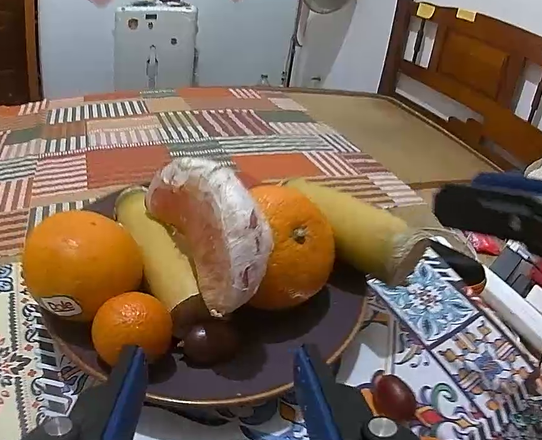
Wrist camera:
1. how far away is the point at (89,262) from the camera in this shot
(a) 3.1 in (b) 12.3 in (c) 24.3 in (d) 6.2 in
d
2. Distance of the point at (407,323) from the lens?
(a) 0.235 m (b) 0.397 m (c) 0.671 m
a
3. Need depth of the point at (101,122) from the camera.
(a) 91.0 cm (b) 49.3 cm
a
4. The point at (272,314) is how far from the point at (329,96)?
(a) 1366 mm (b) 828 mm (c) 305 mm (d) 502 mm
a
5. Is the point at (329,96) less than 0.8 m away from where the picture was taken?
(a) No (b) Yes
a
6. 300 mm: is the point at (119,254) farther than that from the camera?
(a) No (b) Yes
a
